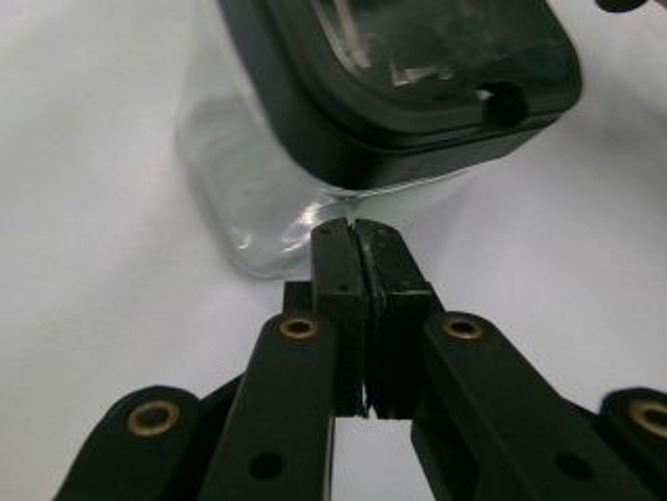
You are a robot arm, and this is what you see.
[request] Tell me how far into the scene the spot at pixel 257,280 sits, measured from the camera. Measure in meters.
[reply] 0.148 m
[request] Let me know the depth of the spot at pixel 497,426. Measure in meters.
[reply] 0.054 m
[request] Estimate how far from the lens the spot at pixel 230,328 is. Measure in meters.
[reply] 0.140 m
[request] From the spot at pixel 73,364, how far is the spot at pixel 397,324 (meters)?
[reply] 0.093 m
